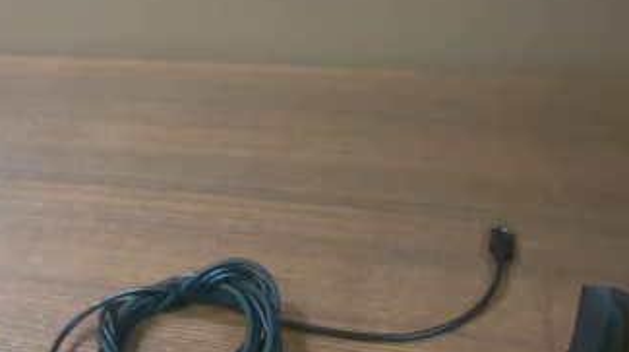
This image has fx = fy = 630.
Prompt: Which way across the photo must the plug at 504,244 be dragged so that it reaches the coil at 179,349? Answer right or left.
Response: left

Prompt: vertically in the picture, does the coil at 179,349 go down or up to reach the plug at 504,244?
Response: up

Prompt: Would the fingertips undershoot the coil at 179,349 if the gripper advanced 32 centimeters? True or false?
Response: False

